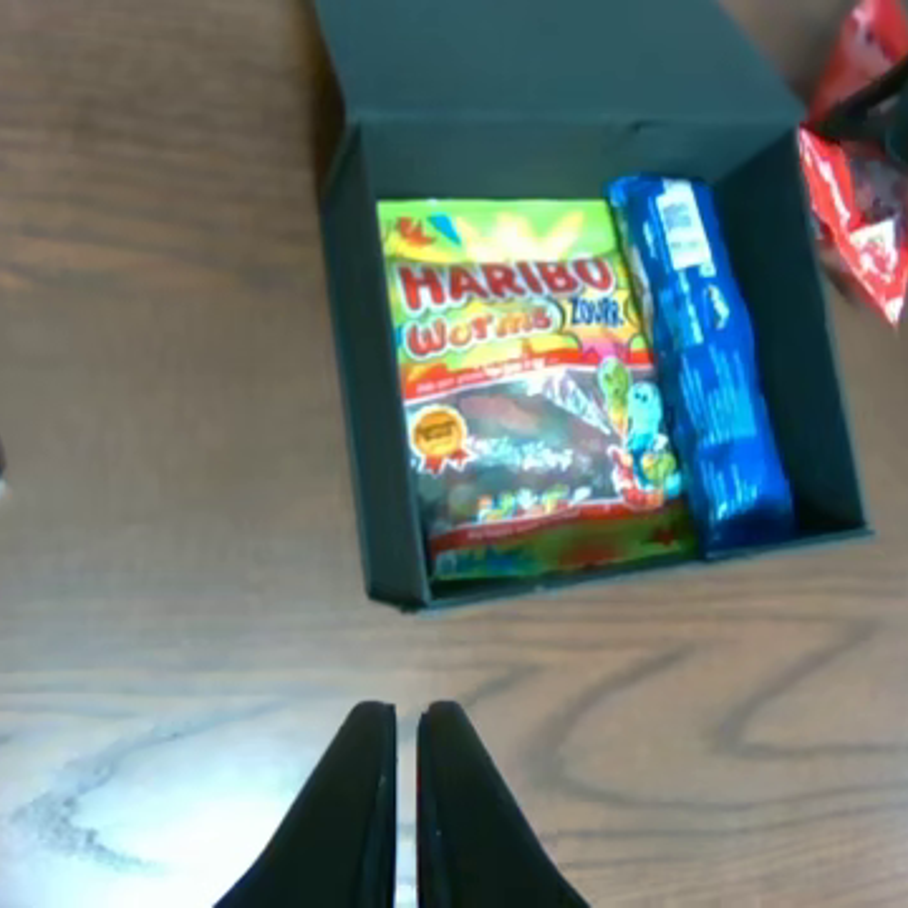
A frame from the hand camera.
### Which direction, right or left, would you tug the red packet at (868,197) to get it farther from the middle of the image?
right

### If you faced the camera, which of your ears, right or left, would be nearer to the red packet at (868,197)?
left

